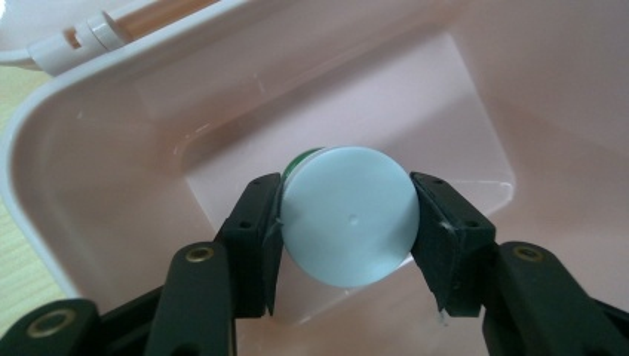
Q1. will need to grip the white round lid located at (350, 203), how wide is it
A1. 40 mm

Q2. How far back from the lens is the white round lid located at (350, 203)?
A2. 91 mm

